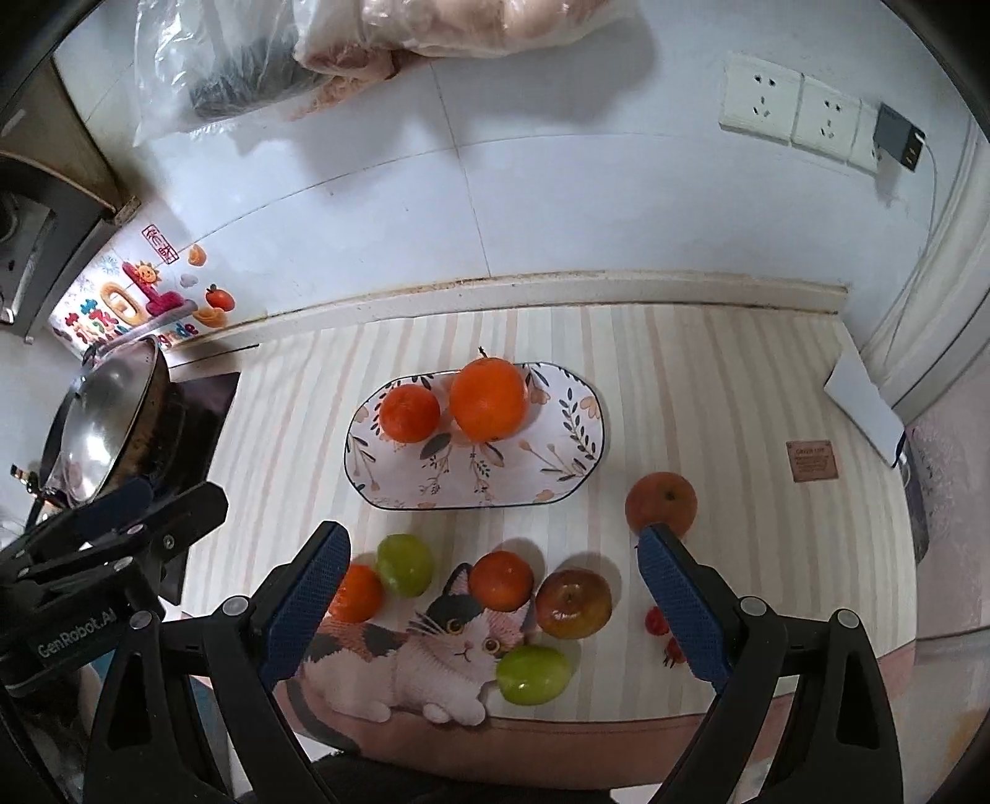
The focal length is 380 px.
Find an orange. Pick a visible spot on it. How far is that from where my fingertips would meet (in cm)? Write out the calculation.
Where the fingertips would meet: at (496, 525), depth ≈ 12.9 cm
Orange: at (410, 411), depth ≈ 37.7 cm
Ahead = object depth - fingertip depth = 37.7 - 12.9 = 24.8 cm
Right of the fingertips ≈ -8.3 cm
Down from the fingertips ≈ -4.5 cm
Distance = √(ahead² + right² + down²) = √(24.8² + (-8.3)² + (-4.5)²) = 26.5 cm
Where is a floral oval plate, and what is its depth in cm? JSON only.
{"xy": [534, 467], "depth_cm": 37.6}
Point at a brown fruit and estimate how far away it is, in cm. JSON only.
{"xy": [572, 598], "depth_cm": 26.9}
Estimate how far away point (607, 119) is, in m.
0.262
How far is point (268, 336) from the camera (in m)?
0.557
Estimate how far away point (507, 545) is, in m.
0.351
